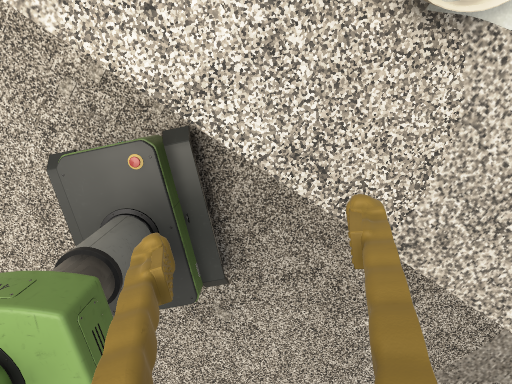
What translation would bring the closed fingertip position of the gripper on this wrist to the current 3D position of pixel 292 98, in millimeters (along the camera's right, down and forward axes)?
(52, -160, 277)

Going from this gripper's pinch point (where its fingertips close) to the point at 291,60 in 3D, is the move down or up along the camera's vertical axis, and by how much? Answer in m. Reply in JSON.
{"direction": "up", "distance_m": 0.209}

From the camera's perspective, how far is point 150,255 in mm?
151

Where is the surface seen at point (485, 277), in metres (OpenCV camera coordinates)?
(0.392, 0.146, 0.526)

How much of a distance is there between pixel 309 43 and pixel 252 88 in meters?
0.10

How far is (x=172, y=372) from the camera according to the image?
4.773 feet

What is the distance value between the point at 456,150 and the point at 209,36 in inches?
15.81

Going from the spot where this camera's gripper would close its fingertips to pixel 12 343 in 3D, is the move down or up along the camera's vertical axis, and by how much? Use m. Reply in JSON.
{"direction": "down", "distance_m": 0.179}

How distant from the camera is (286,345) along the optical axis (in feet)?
4.62

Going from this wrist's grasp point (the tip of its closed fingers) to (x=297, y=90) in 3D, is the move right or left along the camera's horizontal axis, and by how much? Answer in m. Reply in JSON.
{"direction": "right", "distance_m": 0.059}

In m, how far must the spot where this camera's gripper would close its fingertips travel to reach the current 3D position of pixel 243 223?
1.08

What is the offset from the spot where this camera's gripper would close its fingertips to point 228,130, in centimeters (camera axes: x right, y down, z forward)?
(-4.2, -11.6, 29.0)

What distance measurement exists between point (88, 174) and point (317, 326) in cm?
111.6

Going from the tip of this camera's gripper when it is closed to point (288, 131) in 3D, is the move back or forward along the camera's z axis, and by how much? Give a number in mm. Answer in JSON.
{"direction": "forward", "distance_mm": 290}

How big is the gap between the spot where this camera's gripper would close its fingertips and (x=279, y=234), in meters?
1.10

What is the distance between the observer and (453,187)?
0.48 m

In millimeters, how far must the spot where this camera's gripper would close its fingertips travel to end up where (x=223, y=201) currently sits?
1062

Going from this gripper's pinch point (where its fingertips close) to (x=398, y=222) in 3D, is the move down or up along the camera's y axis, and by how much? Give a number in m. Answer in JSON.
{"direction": "down", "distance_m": 0.026}

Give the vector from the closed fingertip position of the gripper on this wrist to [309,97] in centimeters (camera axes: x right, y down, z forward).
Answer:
(7.7, -16.1, 27.6)

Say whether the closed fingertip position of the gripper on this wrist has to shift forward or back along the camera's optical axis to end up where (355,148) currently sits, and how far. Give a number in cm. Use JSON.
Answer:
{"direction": "forward", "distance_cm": 29.6}
